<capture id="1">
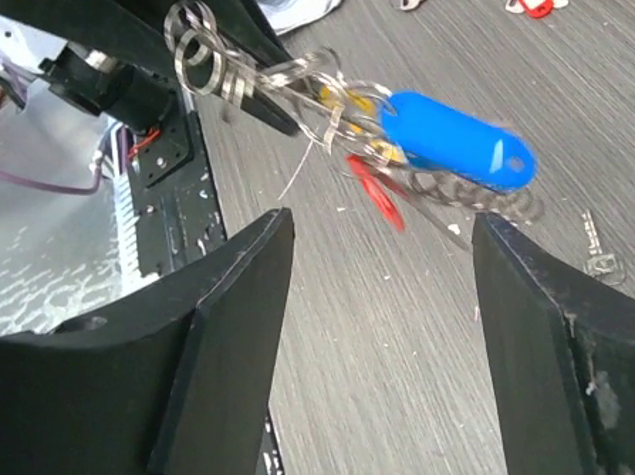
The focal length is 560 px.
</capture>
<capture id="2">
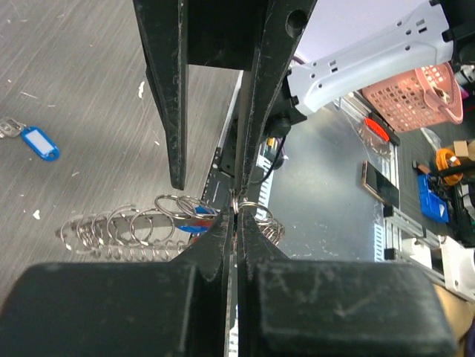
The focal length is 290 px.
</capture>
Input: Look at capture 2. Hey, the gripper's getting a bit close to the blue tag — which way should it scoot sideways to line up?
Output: Left.
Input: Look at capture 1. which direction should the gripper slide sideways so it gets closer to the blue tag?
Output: Right.
